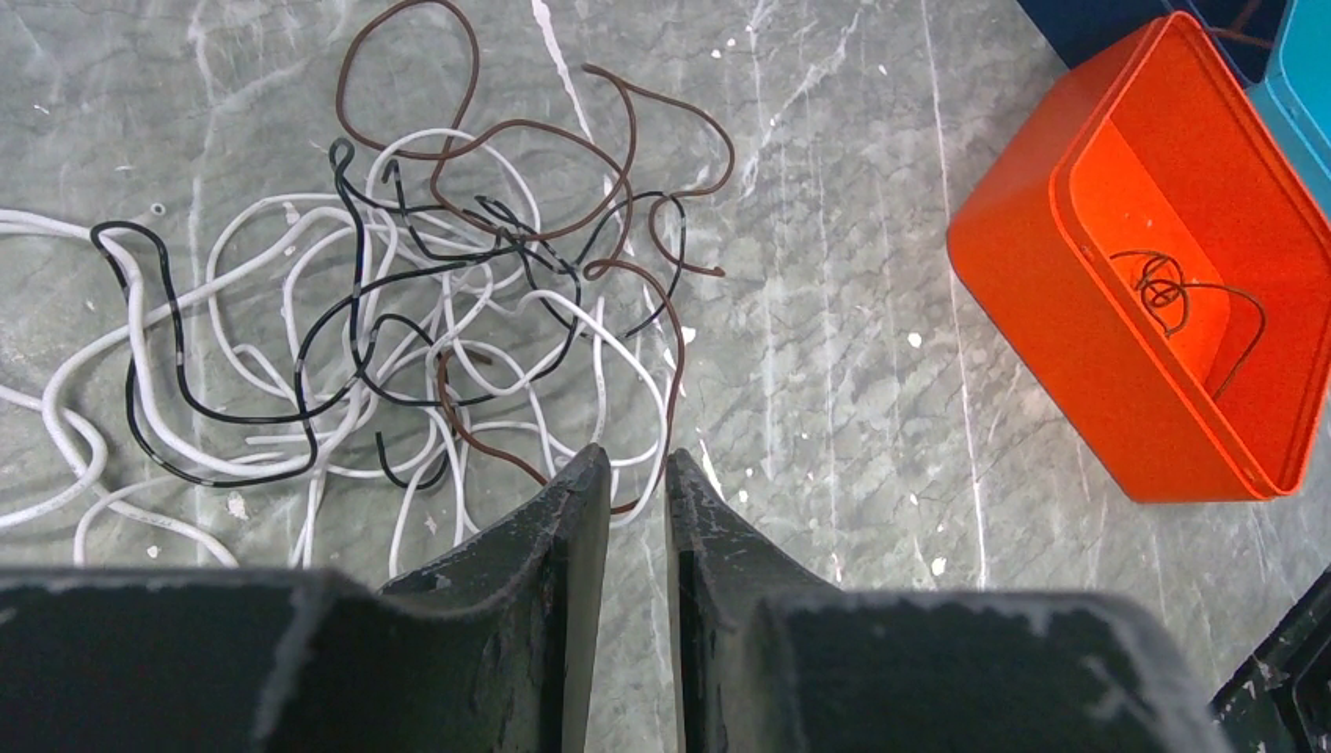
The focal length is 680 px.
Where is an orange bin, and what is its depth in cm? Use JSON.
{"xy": [1143, 171], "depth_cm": 39.8}
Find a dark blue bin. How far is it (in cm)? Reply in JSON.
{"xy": [1079, 32], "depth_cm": 37.4}
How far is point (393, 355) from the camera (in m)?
0.197
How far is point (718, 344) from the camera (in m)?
0.248
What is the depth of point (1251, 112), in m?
0.347
